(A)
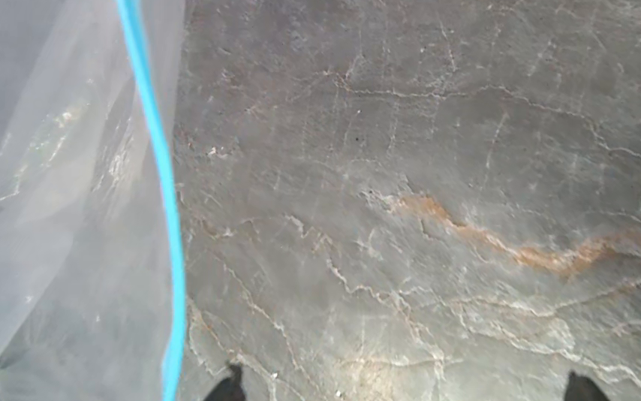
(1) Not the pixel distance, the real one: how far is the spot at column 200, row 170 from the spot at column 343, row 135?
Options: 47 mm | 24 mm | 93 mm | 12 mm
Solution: 93 mm
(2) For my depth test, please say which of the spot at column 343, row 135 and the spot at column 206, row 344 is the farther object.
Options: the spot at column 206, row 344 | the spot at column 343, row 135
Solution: the spot at column 206, row 344
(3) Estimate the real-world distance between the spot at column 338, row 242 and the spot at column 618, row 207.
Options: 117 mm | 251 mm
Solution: 117 mm
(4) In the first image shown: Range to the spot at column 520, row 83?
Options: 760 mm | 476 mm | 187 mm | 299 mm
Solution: 187 mm
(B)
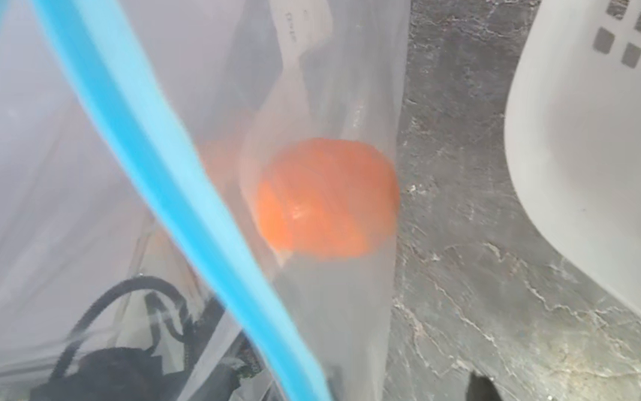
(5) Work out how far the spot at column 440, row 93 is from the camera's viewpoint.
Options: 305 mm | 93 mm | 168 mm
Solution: 305 mm
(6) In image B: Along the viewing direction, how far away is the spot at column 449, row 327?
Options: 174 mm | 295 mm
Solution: 295 mm
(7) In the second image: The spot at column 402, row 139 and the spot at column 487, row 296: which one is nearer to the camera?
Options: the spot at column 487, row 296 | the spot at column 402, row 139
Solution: the spot at column 487, row 296
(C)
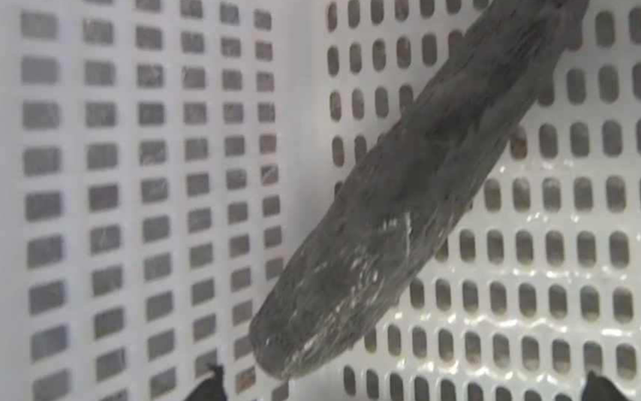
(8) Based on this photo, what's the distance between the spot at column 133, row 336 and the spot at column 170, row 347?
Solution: 12 mm
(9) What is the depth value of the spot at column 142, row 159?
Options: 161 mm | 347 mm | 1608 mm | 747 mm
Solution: 161 mm
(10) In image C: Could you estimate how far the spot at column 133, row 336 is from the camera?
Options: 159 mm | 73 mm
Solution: 159 mm
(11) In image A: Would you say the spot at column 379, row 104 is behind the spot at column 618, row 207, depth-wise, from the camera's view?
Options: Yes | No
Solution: Yes
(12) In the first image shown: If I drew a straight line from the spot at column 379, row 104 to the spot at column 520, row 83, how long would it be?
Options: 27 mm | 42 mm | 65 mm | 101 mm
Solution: 65 mm
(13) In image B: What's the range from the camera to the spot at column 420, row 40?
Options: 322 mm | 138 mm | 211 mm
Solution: 322 mm
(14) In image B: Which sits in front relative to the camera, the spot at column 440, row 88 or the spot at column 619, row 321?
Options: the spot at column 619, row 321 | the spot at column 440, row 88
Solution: the spot at column 619, row 321
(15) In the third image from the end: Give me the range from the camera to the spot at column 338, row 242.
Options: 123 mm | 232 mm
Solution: 232 mm
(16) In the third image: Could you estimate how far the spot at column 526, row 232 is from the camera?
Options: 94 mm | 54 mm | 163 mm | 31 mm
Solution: 163 mm
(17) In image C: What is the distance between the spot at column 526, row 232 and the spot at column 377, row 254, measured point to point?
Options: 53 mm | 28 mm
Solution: 53 mm
